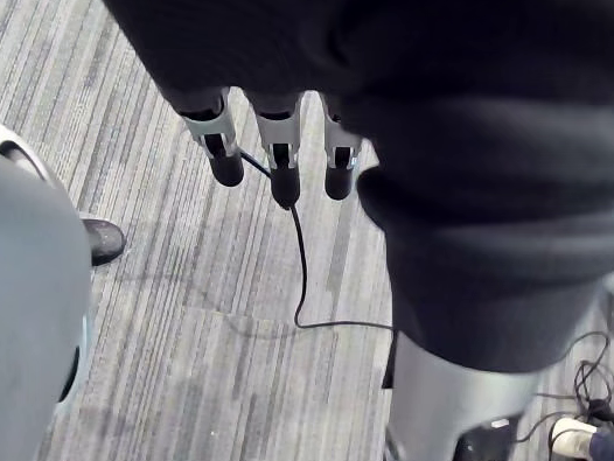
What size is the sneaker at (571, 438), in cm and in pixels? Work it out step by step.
Physical size ~ 9.9 cm
Edge pixels: (568, 457), (575, 420)
Size in the image = sqrt((575 - 568)**2 + (457 - 420)**2) = 38 px
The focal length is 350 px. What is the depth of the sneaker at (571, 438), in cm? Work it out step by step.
Distance = focal length * physical size / size in the image = 350 * 9.9 / 38 = 91.2 cm
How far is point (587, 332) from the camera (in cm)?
112.2
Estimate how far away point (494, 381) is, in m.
0.092
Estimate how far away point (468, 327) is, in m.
0.078
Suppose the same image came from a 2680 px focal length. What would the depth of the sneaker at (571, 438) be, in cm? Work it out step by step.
Distance = focal length * physical size / size in the image = 2680 * 9.9 / 38 = 698.2 cm
